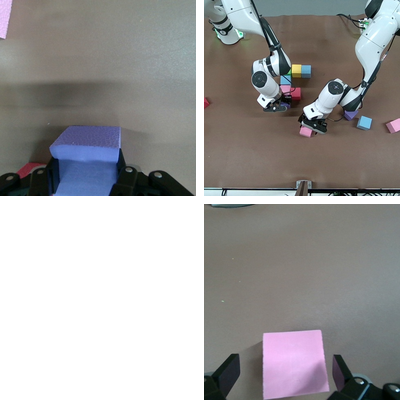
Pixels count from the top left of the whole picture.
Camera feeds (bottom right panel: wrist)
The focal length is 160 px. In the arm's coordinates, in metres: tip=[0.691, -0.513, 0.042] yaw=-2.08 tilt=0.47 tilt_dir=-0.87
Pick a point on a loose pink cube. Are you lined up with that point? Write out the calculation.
Loose pink cube: at (293, 363)
Going straight down, the gripper lands at: (286, 363)
Gap right in the picture ≈ 0.006 m
Gap up in the picture ≈ 0.000 m
Picture right, in the arm's axes = (cos(yaw), sin(yaw)) = (cos(-2.08), sin(-2.08)) = (-0.487, -0.873)
Picture up, in the arm's axes = (-sin(yaw), cos(yaw)) = (0.873, -0.487)
Move = gap right × picture right + gap up × picture up = 0.006 × (-0.487, -0.873) + 0.000 × (0.873, -0.487) = (-0.003, -0.005) m
Target = tip + move = (0.691, -0.513) + (-0.003, -0.005) = (0.688, -0.518) m
Length of the move = √((-0.003)² + (-0.005)²) = 0.006 m
Lined up (within 0.02 m)? 0.006 < 0.02, so yes
